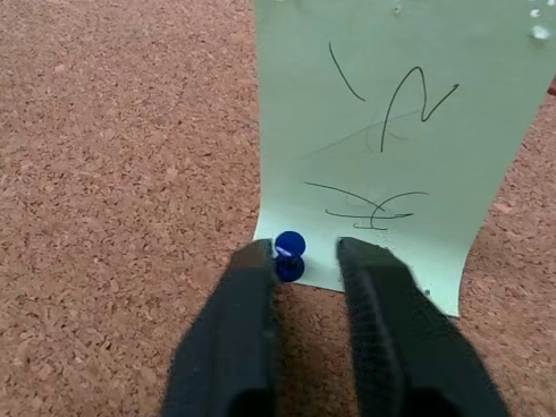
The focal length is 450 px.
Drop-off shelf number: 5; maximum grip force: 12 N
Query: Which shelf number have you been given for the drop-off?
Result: The drop-off shelf number is 5.
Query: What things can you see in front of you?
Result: I can see a blue pushpin, a pale green note with dark pen marks, a brown speckled cork-like surface and my dark gripper fingers.
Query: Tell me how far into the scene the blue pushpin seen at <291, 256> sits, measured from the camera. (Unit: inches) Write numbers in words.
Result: four inches
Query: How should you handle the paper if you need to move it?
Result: Gently, to avoid tearing it.
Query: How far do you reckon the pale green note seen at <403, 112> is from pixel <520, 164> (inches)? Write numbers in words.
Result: three inches
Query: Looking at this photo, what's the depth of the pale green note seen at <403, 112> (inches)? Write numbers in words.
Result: three inches
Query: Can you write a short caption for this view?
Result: A gripper reaches towards a blue pushpin at the edge of a marked green note on a cork-like surface.
